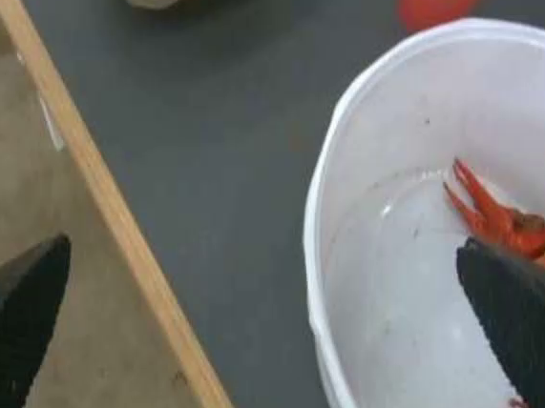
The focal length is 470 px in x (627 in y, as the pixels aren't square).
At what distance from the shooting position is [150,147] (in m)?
0.33

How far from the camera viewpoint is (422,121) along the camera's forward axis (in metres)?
0.32

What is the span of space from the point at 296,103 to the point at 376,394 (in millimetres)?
170

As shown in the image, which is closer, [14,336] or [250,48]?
[14,336]

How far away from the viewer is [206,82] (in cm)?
35.9

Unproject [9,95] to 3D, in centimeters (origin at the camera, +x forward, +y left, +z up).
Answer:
(119.9, 71.3, 22.2)

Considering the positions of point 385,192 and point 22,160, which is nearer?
point 385,192

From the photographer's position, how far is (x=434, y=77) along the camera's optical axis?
296 mm

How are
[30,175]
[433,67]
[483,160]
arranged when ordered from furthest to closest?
[30,175] → [483,160] → [433,67]

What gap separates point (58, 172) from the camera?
1.14 m

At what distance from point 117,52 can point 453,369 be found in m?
0.29

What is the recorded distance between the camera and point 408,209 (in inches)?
13.37

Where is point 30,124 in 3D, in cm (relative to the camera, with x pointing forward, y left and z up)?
(117.5, 64.2, 16.0)

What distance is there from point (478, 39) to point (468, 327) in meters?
0.14

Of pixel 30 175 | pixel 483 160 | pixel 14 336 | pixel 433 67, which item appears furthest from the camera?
pixel 30 175

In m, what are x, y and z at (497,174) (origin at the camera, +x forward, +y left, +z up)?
(0.342, -0.156, 0.015)

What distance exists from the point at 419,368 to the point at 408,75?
13.7cm

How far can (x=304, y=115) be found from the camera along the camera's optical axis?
0.36m

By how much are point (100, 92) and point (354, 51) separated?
0.20 meters

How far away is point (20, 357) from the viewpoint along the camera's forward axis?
88 millimetres

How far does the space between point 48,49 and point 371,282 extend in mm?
276

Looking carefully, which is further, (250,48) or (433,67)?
(250,48)

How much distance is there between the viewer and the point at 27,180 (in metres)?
1.12
